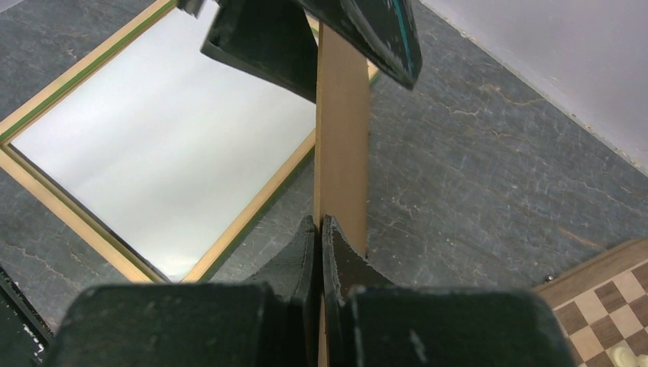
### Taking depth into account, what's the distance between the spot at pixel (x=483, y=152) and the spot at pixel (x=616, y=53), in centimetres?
Somewhere around 20.4 cm.

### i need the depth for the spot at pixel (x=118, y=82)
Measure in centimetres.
Its depth is about 47.3 cm.

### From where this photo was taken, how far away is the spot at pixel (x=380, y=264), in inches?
16.6 in or so.

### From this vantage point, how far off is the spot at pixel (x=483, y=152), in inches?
It's 18.9 in away.

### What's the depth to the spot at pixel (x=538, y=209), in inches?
It's 18.1 in away.

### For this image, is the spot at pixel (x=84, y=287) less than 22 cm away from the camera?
nope

